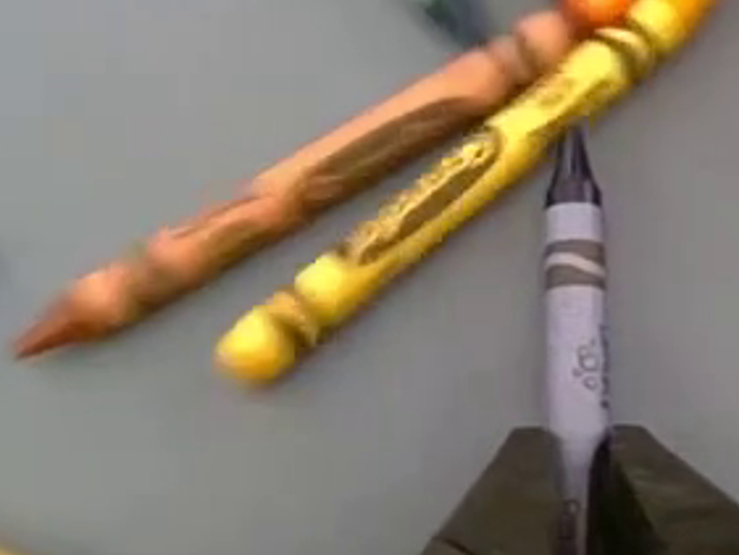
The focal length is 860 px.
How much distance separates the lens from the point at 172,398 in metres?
0.125

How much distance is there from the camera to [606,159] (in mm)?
121

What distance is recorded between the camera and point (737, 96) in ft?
0.393

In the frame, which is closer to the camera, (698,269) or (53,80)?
(698,269)

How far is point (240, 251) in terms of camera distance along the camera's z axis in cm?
12.6

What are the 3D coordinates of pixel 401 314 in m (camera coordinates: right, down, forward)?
(0.005, 0.005, 0.121)

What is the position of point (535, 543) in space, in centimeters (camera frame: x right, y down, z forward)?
(1.4, 2.3, 7.1)

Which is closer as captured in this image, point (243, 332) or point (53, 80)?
point (243, 332)

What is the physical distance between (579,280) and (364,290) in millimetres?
29

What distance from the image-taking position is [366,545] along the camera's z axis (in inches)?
4.42

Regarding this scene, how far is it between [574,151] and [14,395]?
0.283 feet

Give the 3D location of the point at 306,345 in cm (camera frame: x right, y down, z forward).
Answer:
(-0.8, 1.0, 12.1)

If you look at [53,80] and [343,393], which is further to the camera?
[53,80]

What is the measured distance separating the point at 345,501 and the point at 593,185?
0.055 m

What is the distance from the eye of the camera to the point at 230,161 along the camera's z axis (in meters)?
0.134

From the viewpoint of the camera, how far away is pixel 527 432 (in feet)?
0.329

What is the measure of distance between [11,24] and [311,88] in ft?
0.168

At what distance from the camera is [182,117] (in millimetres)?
138

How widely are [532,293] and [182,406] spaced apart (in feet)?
0.168

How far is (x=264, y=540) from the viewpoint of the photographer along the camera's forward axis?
0.116 m
